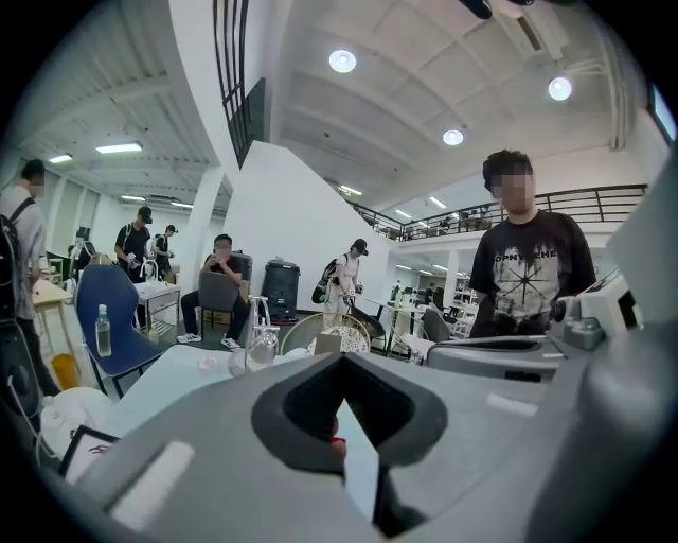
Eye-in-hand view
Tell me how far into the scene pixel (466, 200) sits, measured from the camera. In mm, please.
4340 millimetres.

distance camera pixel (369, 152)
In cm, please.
468.4 centimetres.

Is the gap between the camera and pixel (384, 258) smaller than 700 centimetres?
Yes.

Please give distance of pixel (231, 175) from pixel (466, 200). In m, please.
6.589 metres.

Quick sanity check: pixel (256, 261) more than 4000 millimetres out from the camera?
No.

